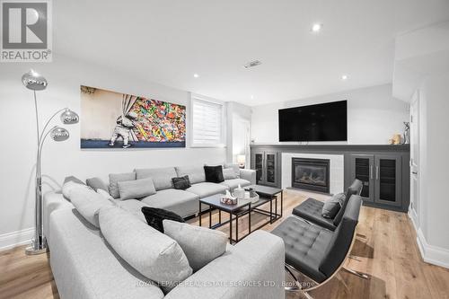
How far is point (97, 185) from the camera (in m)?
2.764
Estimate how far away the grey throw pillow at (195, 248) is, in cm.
108.0
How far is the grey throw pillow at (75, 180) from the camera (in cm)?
261.7
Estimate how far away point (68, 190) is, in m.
2.156
